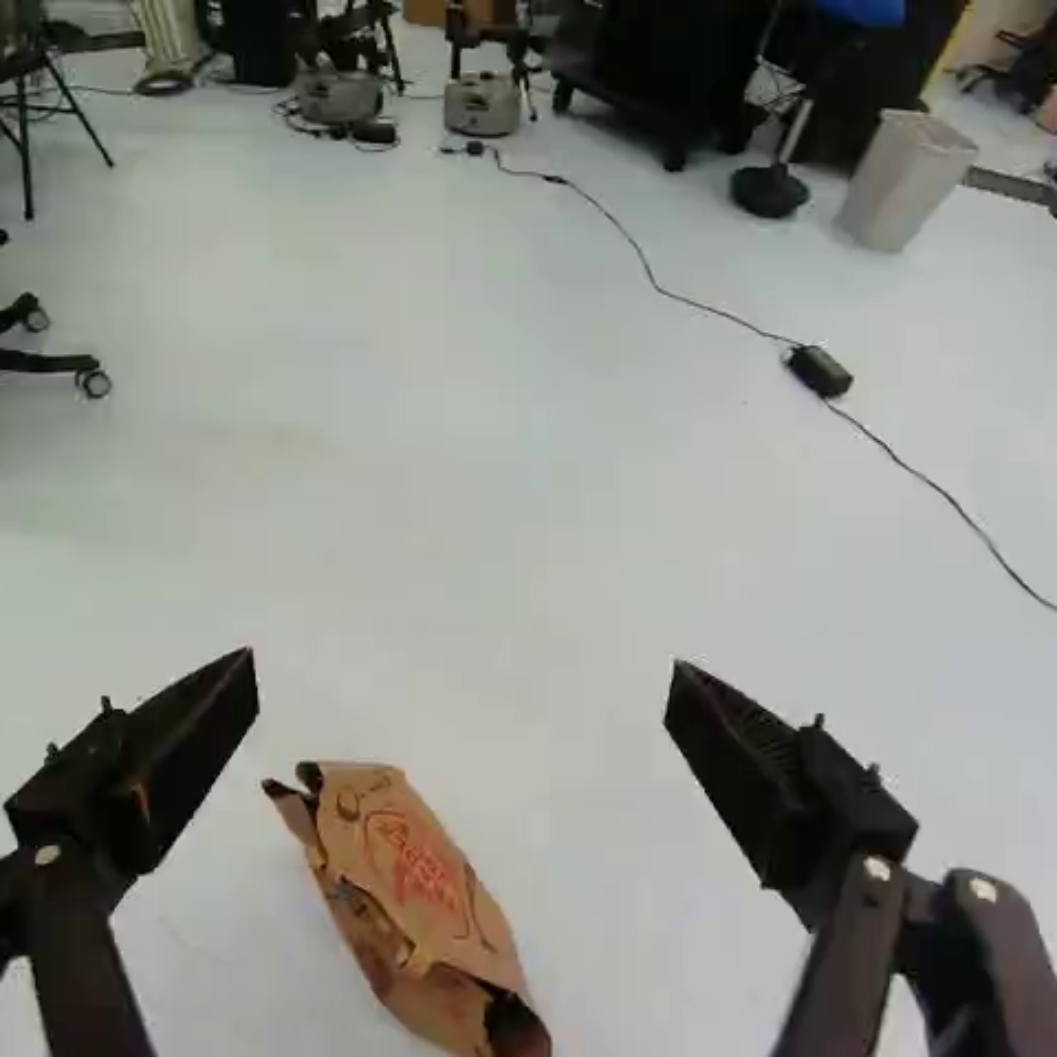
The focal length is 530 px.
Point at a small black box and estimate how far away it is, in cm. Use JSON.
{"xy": [820, 371], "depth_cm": 150.5}
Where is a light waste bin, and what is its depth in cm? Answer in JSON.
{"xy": [903, 181], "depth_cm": 187.6}
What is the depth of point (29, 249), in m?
1.733
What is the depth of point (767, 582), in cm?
114.5
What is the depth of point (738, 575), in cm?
115.1
